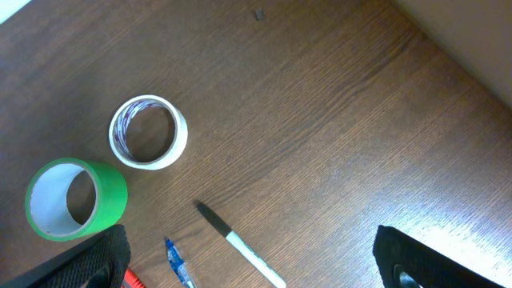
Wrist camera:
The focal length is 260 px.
Question: Operator here: in the gripper camera, should I jog up or down to aim at the blue pen? Tell me briefly.
Answer: Direction: down.

Question: remaining fingertip advance to the blue pen in mm? Tell me briefly.
Answer: About 143 millimetres.

Question: Which direction and how far sideways to align the fingertips with the green tape roll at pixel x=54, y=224 in mm? Tell me briefly.
Answer: Probably 228 millimetres to the left.

Question: Is the blue pen located at the right of the gripper, in this picture? Yes or no?
Answer: no

